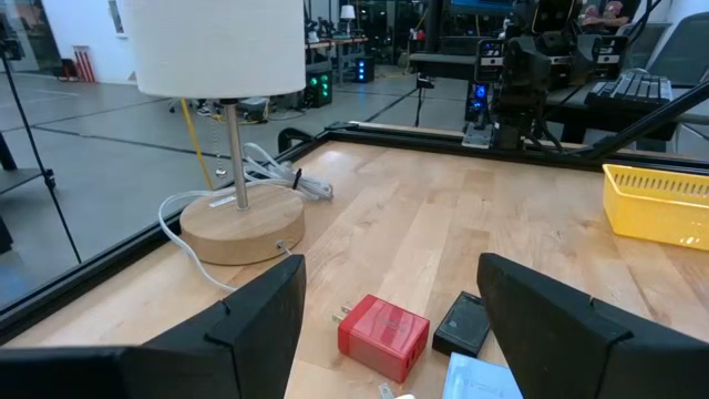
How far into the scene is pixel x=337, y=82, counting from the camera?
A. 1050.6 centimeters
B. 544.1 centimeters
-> B
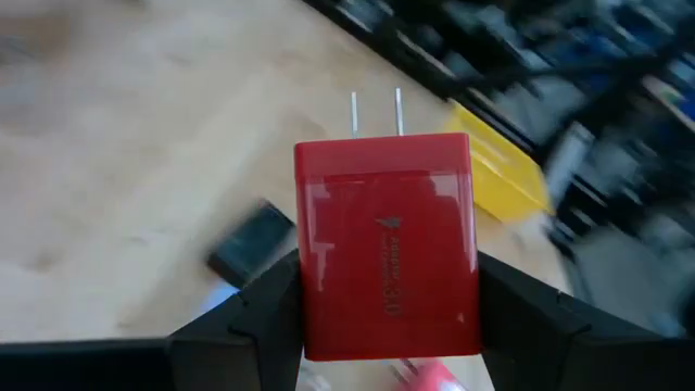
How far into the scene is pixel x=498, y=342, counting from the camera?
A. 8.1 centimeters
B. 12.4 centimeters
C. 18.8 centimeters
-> A
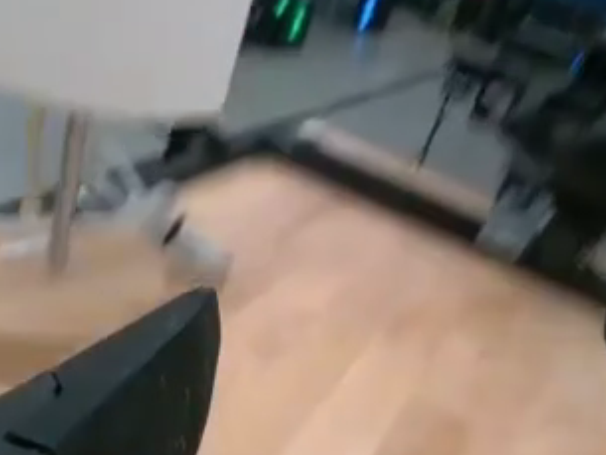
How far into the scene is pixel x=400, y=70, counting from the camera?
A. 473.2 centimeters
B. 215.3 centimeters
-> A
